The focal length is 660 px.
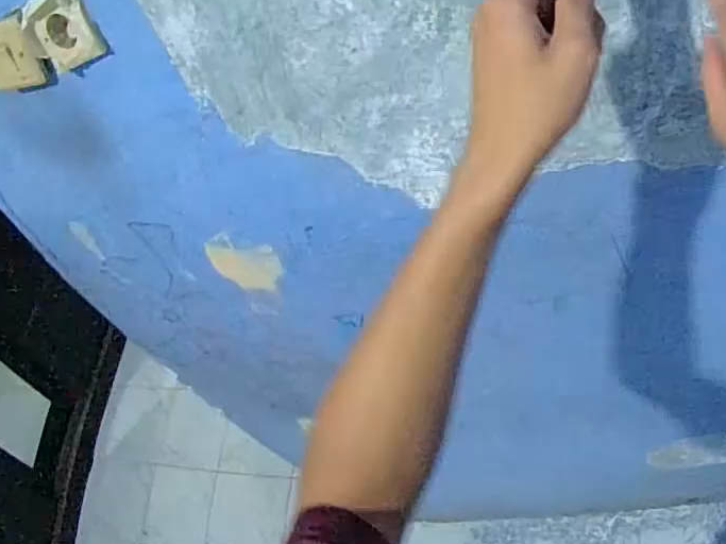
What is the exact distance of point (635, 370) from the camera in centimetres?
84.8

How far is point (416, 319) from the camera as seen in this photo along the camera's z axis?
0.357 metres

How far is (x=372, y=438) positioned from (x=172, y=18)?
39.1 cm

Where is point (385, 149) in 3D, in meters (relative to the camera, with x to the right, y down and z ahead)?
(0.020, -0.112, 0.603)

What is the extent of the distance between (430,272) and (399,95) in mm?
245

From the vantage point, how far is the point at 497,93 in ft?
1.052

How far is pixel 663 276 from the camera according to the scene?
0.667 metres

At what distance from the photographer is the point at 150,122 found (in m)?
0.648

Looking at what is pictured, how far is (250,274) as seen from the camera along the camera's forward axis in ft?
2.726

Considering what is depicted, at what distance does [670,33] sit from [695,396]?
25.85 inches

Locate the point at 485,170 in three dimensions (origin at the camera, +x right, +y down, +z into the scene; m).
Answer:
(0.063, -0.053, 0.332)

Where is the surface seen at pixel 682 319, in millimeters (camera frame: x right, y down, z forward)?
(384, 64, 729)

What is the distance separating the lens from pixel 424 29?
0.487m

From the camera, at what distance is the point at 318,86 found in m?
0.556

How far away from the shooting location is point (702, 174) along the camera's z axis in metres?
0.536
